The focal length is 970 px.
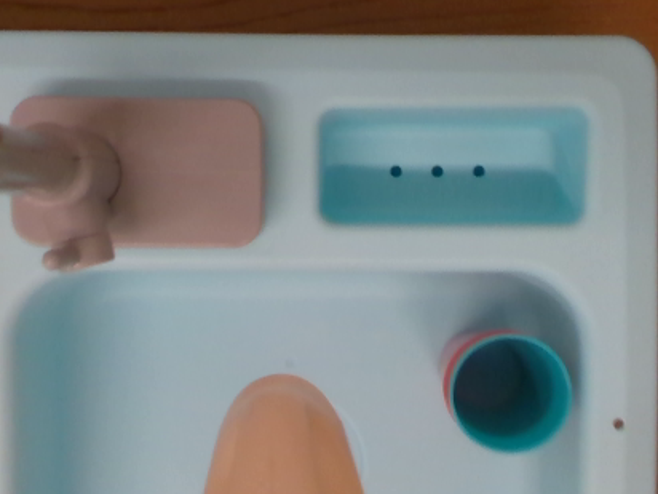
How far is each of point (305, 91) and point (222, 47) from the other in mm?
32

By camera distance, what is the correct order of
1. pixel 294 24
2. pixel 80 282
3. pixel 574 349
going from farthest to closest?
pixel 294 24, pixel 80 282, pixel 574 349

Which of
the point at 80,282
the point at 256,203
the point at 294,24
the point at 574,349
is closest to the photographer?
the point at 256,203

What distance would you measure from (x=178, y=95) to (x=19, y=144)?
0.11 m

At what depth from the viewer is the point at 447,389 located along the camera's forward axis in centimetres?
33.8

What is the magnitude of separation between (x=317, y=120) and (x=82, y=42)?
0.278ft

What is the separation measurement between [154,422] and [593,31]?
0.26 m

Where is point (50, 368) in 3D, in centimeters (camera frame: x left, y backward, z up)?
(10.9, -37.7, -4.7)

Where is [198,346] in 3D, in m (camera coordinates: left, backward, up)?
(0.054, -0.399, -0.041)

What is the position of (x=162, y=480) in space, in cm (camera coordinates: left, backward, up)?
(6.9, -40.1, -9.7)

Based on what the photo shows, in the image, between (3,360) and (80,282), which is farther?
(80,282)

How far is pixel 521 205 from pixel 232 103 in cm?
12.3

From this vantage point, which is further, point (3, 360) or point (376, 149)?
point (376, 149)

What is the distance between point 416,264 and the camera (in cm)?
34.1

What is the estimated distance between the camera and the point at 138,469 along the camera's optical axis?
1.315 ft

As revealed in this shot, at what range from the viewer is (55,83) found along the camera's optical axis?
1.090ft

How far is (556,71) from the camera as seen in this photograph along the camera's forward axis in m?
0.34

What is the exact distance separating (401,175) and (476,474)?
0.419 ft

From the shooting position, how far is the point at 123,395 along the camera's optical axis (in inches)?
15.70

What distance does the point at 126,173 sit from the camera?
320 millimetres

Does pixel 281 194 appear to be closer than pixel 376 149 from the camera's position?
Yes

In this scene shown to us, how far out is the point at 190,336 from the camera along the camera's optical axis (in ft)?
1.31

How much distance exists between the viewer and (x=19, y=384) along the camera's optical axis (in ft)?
1.14
